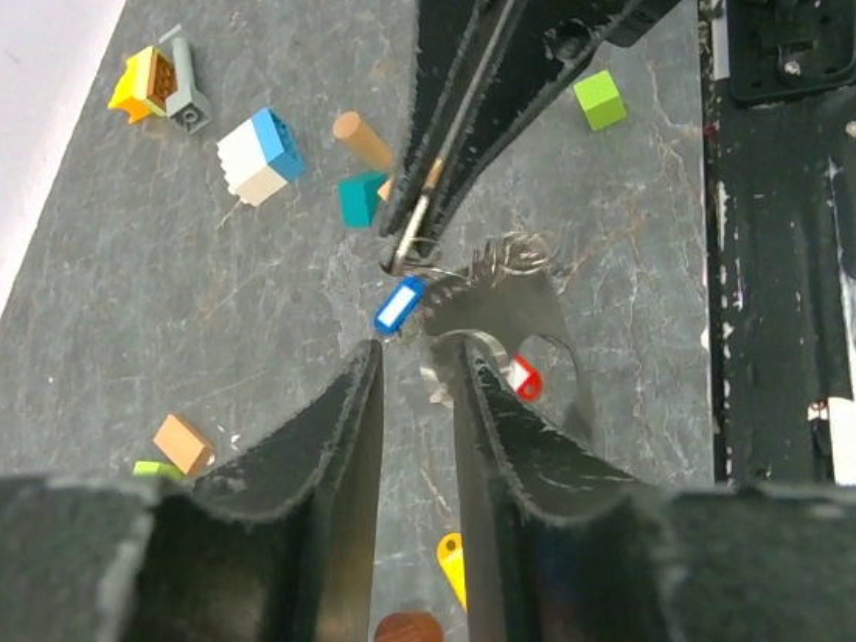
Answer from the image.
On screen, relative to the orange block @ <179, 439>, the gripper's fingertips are higher.
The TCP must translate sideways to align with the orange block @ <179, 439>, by 0.183 m to the left.
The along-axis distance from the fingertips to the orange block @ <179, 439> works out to 0.145 m.
